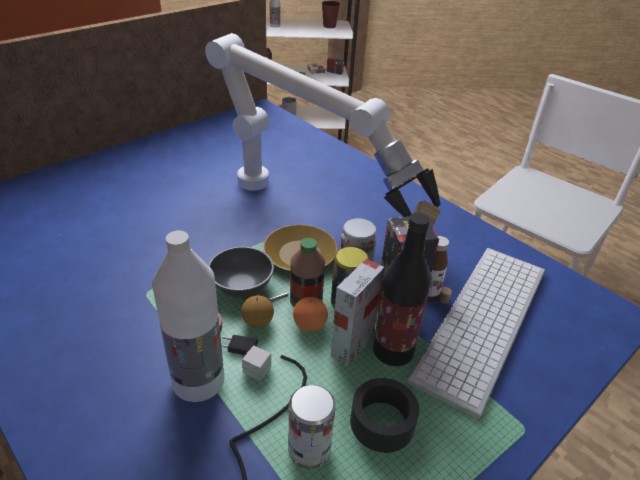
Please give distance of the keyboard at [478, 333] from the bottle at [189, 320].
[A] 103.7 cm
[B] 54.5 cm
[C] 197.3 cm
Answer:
B
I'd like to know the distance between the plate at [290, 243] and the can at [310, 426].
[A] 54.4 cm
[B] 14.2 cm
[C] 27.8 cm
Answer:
A
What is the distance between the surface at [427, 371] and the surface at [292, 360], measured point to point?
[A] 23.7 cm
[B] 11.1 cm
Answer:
A
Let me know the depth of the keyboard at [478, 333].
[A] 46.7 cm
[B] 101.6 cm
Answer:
B
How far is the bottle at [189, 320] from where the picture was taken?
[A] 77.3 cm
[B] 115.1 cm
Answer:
A
